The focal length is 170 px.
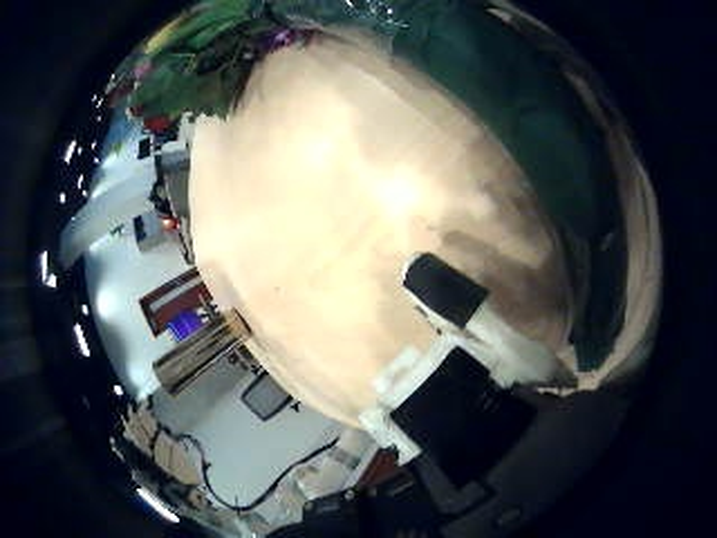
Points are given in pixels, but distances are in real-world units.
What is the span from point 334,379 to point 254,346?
40.8 cm

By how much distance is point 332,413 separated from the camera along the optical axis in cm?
39.0

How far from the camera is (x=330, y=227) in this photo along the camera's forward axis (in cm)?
11.3

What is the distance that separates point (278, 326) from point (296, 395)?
0.52m

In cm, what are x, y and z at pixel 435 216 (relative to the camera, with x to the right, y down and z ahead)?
(4.0, -2.4, 7.6)

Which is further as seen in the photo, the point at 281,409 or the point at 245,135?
the point at 281,409

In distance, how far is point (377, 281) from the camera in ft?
0.36

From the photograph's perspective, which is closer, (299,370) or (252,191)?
(252,191)

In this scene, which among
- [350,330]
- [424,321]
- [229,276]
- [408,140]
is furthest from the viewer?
[229,276]

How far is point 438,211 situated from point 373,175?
38 mm

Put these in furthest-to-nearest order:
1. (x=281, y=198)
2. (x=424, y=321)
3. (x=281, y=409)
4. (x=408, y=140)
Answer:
(x=281, y=409), (x=281, y=198), (x=424, y=321), (x=408, y=140)

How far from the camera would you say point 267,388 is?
1489 mm

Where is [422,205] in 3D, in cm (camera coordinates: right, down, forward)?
(3.4, -3.0, 7.7)

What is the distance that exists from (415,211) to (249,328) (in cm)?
47.8

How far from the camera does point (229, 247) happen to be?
0.771 ft

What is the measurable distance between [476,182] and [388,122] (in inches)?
1.99

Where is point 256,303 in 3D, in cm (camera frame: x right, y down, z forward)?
(-16.8, 6.7, 26.6)

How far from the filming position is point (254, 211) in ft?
0.51

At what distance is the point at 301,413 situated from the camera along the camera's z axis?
1.67 metres

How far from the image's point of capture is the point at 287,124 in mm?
93

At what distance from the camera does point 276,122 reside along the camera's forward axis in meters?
0.10

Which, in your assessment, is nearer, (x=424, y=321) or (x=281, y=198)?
(x=424, y=321)

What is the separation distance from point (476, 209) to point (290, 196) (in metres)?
0.12
